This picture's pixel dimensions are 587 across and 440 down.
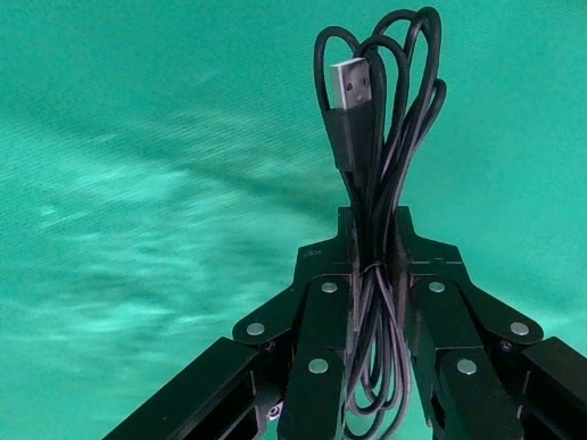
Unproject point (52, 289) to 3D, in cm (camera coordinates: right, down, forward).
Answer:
(-9.2, 2.7, 20.2)

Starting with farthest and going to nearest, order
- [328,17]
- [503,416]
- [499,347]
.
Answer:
[328,17] > [499,347] > [503,416]

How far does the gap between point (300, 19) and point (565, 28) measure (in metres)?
0.116

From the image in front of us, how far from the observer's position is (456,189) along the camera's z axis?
216 millimetres

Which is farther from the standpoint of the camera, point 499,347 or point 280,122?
point 280,122

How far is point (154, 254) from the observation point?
204mm

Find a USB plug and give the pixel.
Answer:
(352, 84)

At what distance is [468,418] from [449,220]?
154 mm

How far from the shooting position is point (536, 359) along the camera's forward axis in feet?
0.287

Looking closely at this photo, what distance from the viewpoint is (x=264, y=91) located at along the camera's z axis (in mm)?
197

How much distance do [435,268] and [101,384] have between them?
157 mm

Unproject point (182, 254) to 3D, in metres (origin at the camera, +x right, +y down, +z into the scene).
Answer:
(-0.044, 0.014, 0.205)

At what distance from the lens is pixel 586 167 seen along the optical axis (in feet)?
0.728

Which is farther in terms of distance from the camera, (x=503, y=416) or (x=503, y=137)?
(x=503, y=137)

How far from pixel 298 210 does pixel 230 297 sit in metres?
0.046

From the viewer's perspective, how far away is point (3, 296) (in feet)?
0.655

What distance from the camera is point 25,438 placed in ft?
0.693

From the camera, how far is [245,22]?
19.0cm
